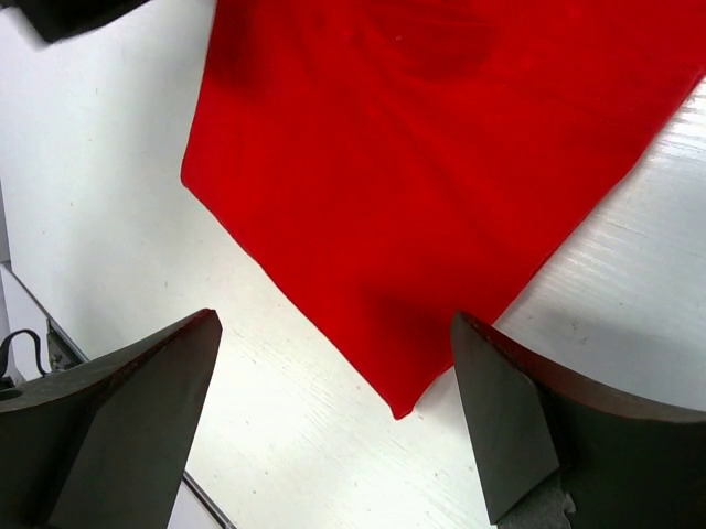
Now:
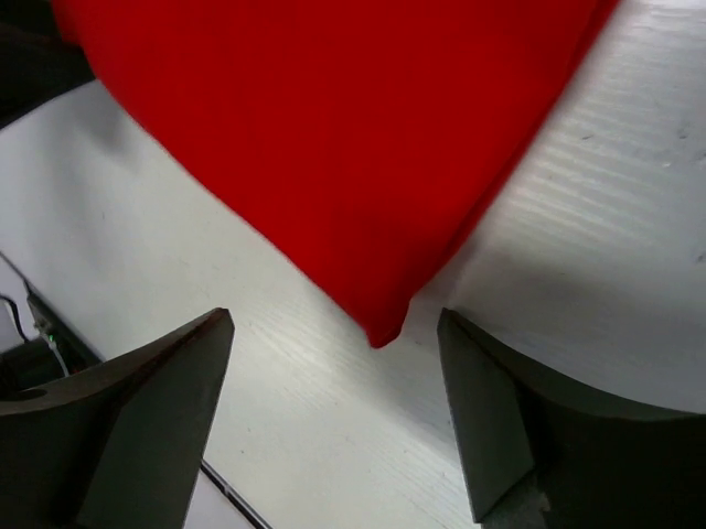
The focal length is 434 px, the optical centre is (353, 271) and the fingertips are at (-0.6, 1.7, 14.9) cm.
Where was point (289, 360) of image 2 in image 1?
[316, 419]
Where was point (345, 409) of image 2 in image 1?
[359, 460]
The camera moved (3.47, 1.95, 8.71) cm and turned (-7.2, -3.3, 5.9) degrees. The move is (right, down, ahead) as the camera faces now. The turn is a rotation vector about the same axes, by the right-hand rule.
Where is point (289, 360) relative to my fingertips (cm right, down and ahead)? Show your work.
Match in image 1: (316, 419)
Lens distortion: small
Corrected for the turn = (316, 419) rotated by (7.2, 3.3, -5.9) degrees = (354, 362)
Disparity in x = 354 - 289 = 65 px
Pixels from centre = 354 - 353 = 1 px
Depth = (focal length × move right - pixels from centre × move ahead) / disparity = (434 × 3.47 - 1 × 8.71) / 65 = (1505.98 - 8.71) / 65 = 1497.27 / 65 = 23.0 cm
Right of the camera = (x - centre x) × depth / focal length = (289 - 353) × 23.0 / 434 = -3.4 cm
Down from the camera = (y - centre y) × depth / focal length = (360 - 271) × 23.0 / 434 = 4.7 cm
Offset = (right, down, depth) - fingertips = (-3.4, 4.7, 23.0) - (-0.6, 1.7, 14.9) = (-2.8, 3.0, 8.1) cm
Is that point where the fingertips would close? no
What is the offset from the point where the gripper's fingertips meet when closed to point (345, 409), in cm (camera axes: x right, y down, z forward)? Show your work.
Match in image 1: (359, 460)
Lens distortion: small
Corrected for the turn = (359, 460) rotated by (7.2, 3.3, -5.9) degrees = (399, 396)
Disparity in x = 399 - 345 = 54 px
Pixels from centre = 399 - 353 = 46 px
Depth = (focal length × move right - pixels from centre × move ahead) / disparity = (434 × 3.47 - 46 × 8.71) / 54 = (1505.98 - 400.66) / 54 = 1105.32 / 54 = 20.5 cm
Right of the camera = (x - centre x) × depth / focal length = (345 - 353) × 20.5 / 434 = -0.4 cm
Down from the camera = (y - centre y) × depth / focal length = (409 - 271) × 20.5 / 434 = 6.5 cm
Offset = (right, down, depth) - fingertips = (-0.4, 6.5, 20.5) - (-0.6, 1.7, 14.9) = (0.2, 4.8, 5.6) cm
Is that point where the fingertips would close? no
